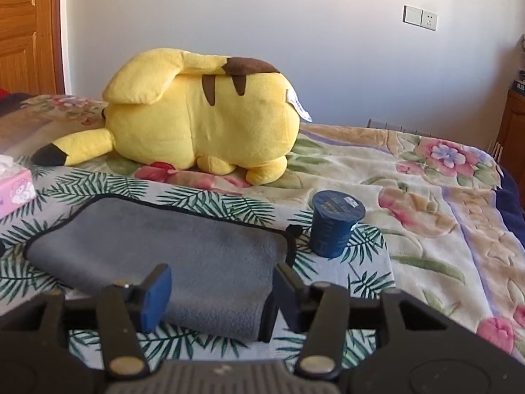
Input: What's the z-distance of the dark blue cup at (337, 212) from the camera?
Output: Around 36.7 centimeters.
Input: What's the length of the vector from the dark blue cup at (337, 212) to the bedspread at (425, 190)?
Output: Around 35.7 centimeters.
Input: distance camera the bedspread at (425, 190)
Output: Around 58.2 centimeters.
